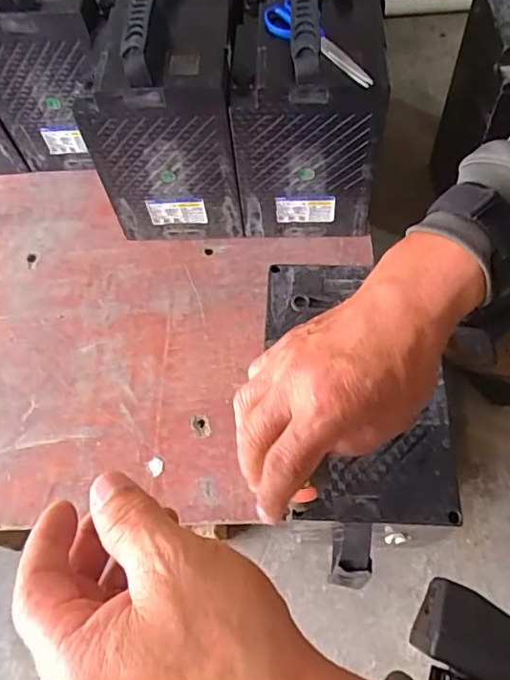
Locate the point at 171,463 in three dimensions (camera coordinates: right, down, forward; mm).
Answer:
(-98, 145, 659)

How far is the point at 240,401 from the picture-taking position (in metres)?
0.334

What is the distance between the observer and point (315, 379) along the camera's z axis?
291 mm

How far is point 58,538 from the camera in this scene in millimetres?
247

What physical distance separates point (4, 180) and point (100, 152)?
31.1cm

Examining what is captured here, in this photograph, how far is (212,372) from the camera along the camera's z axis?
71.5cm

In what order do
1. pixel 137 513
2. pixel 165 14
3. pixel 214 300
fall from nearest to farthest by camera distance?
1. pixel 137 513
2. pixel 165 14
3. pixel 214 300

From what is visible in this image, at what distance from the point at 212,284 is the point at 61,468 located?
11.94 inches

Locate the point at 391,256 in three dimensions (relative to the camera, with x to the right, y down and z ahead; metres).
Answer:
(0.080, -0.049, 0.313)

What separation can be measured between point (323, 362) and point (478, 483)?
53.5 cm

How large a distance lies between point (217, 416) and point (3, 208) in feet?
1.599

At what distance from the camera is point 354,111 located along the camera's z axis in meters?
0.584

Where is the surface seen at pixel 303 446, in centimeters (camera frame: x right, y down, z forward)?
(2.6, 5.5, 28.9)

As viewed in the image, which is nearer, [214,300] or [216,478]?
[216,478]

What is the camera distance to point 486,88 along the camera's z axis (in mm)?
689

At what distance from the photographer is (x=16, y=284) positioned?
0.790 m

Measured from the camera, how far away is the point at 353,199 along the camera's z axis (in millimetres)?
715

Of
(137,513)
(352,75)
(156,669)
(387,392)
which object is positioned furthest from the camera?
(352,75)

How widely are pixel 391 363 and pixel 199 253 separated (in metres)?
0.544

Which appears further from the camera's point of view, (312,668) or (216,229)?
(216,229)

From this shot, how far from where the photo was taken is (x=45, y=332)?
747mm

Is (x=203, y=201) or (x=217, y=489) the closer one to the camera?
(x=217, y=489)

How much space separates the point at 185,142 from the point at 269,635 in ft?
1.830
